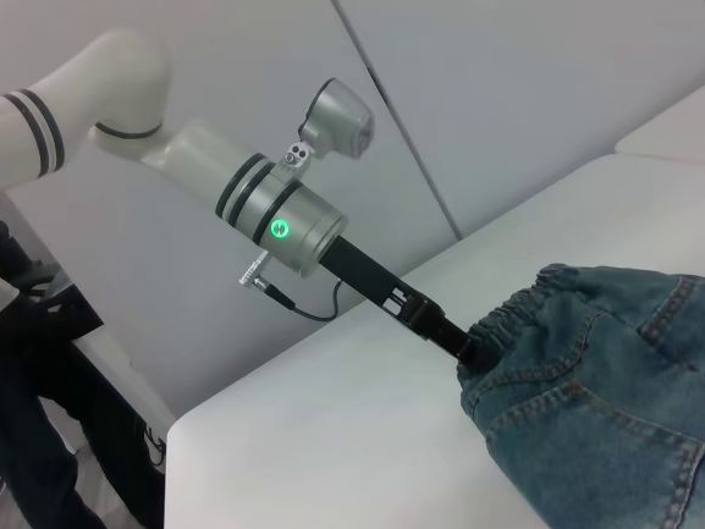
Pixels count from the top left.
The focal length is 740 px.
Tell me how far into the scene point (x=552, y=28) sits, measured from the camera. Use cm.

About 83.9 cm.

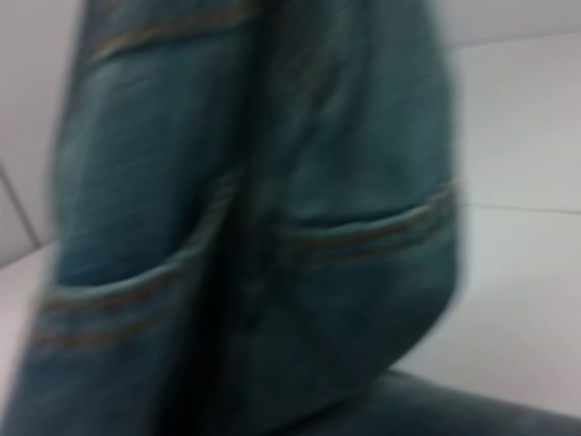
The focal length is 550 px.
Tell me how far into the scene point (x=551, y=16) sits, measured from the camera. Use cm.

About 86.0 cm.

